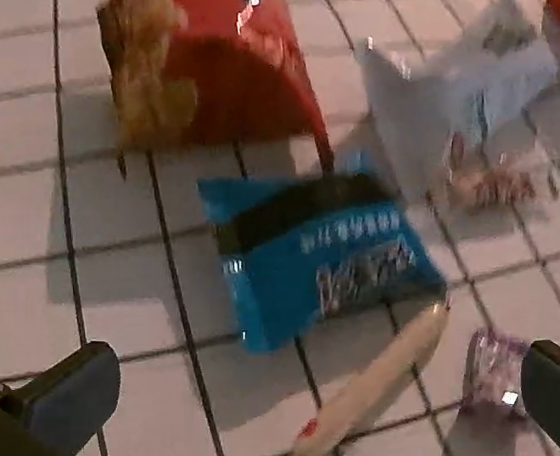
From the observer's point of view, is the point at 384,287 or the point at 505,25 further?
the point at 505,25

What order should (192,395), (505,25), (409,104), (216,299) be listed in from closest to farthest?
(192,395), (216,299), (409,104), (505,25)

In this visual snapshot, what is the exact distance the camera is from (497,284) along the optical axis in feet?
0.830

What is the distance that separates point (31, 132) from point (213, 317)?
0.399 feet

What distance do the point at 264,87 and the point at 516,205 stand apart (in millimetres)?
128

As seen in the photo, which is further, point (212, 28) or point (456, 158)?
point (456, 158)

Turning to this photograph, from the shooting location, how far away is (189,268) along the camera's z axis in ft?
0.795

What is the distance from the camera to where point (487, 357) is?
225 mm

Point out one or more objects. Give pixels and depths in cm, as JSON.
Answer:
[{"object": "red snack bag", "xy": [209, 63], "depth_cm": 23.3}, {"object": "pale sausage stick", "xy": [378, 385], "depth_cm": 21.4}, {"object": "blue snack packet", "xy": [319, 249], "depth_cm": 21.4}]

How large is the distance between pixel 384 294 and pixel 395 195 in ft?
0.185

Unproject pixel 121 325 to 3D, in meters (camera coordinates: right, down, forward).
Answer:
(-0.058, 0.036, 0.225)

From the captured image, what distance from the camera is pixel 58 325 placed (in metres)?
0.222

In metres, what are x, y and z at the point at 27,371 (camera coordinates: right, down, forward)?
(-0.090, 0.051, 0.210)

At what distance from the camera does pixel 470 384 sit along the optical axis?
8.73 inches

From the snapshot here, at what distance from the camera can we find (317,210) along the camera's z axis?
22.0cm

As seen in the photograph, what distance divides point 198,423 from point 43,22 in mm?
226

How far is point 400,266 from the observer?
225 mm

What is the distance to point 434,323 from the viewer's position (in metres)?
0.231
